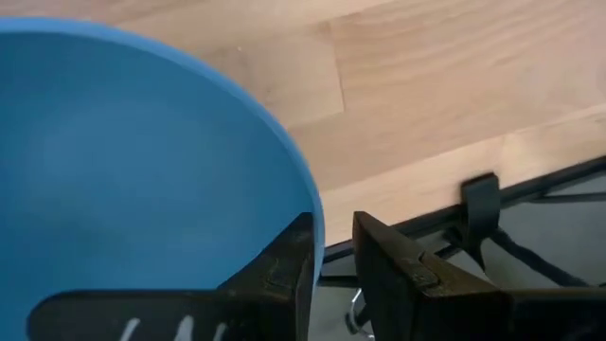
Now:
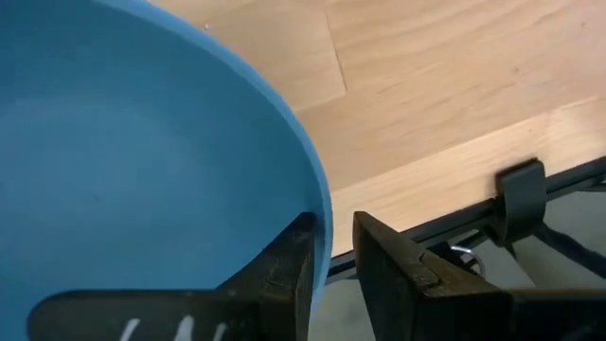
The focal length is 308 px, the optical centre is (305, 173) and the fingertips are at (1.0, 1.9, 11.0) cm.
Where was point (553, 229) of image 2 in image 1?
[506, 234]
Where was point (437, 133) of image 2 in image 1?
[415, 146]
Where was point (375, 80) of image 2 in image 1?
[368, 100]
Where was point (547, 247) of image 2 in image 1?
[501, 249]
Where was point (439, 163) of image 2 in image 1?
[415, 172]
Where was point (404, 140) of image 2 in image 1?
[387, 151]
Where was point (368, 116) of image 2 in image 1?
[359, 130]
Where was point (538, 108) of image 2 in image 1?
[495, 131]
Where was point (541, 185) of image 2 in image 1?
[496, 195]
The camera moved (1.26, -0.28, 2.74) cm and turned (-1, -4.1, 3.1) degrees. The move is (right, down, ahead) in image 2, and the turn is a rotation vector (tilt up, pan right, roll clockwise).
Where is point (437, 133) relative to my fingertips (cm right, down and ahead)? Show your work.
Same point in image 1: (415, 146)
Lens distortion: small
Corrected for the turn = (415, 146) rotated by (1, 4.1, -3.1) degrees = (439, 133)
Shift in x = 439 - 437 = 2 px, too small to triangulate
Depth by eye ≈ 15.9 cm
Right of the camera = (x - centre x) × depth / focal length = (437 - 305) × 15.9 / 308 = 6.8 cm
Down from the camera = (y - centre y) × depth / focal length = (133 - 173) × 15.9 / 308 = -2.1 cm
From the fingertips = (right, down, depth) - fingertips = (6.8, -2.1, 15.9) - (1.0, 1.9, 11.0) = (5.8, -4.0, 4.9) cm
Would closing now pinch that exact spot? no
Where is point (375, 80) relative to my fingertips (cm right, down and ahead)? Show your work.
Same point in image 1: (368, 100)
Lens distortion: small, but the parallax is too slight for a reliable depth
Depth by eye ≈ 14.0 cm
Right of the camera = (x - centre x) × depth / focal length = (375 - 305) × 14.0 / 308 = 3.2 cm
Down from the camera = (y - centre y) × depth / focal length = (80 - 173) × 14.0 / 308 = -4.2 cm
From the fingertips = (right, down, depth) - fingertips = (3.2, -4.2, 14.0) - (1.0, 1.9, 11.0) = (2.2, -6.1, 3.0) cm
Would closing now pinch that exact spot? no
